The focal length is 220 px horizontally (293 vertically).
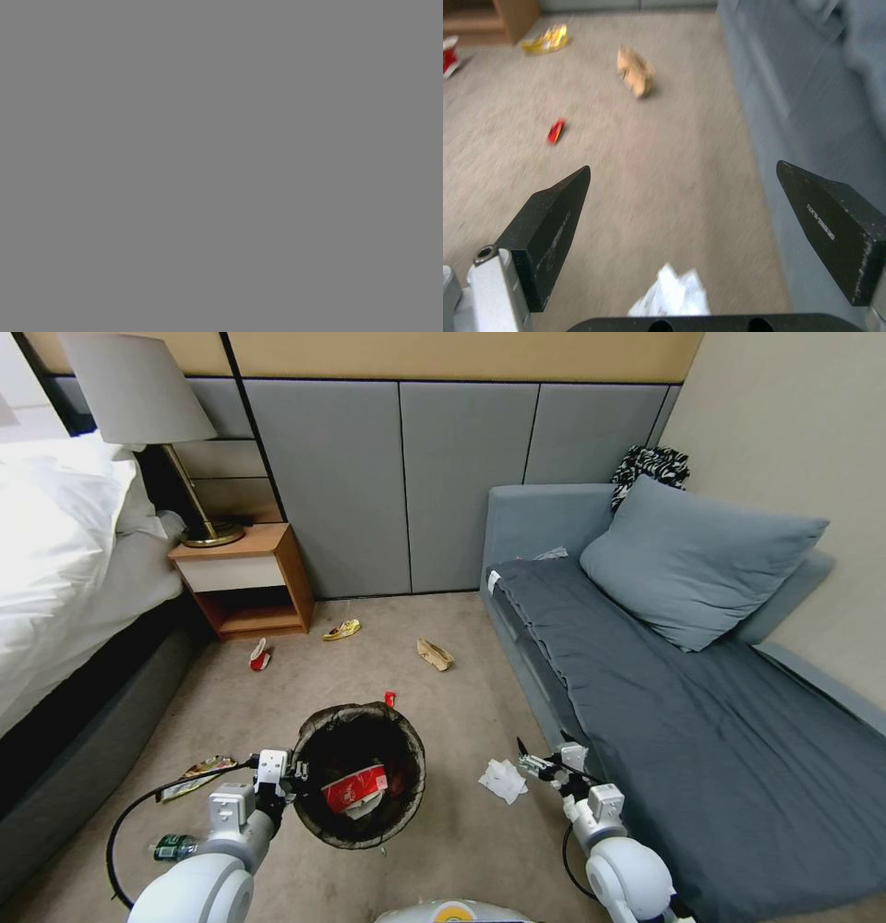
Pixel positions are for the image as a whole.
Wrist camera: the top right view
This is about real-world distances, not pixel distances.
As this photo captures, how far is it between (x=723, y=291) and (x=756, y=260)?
0.234 feet

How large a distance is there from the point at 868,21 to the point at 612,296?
0.39 meters

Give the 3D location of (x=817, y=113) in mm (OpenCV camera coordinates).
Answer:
(155, -40, 227)

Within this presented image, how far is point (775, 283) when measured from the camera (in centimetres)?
35.7

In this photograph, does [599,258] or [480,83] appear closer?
[599,258]

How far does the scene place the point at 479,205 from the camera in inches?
19.41

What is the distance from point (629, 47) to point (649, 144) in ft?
1.49

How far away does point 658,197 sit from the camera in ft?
1.50

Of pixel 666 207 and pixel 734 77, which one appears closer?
pixel 666 207

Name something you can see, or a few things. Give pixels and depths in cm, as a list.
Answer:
- tissue (674,294): 35.2 cm

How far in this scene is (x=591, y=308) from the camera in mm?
356

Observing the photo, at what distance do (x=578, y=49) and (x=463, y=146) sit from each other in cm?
46.4

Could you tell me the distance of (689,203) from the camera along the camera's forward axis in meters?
0.44

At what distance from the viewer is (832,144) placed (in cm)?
20.6

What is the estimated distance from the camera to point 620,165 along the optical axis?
1.703 ft

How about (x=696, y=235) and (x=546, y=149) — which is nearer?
(x=696, y=235)

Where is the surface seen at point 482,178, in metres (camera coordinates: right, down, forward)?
(-0.443, 0.022, 0.539)

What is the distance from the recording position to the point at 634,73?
0.68 metres
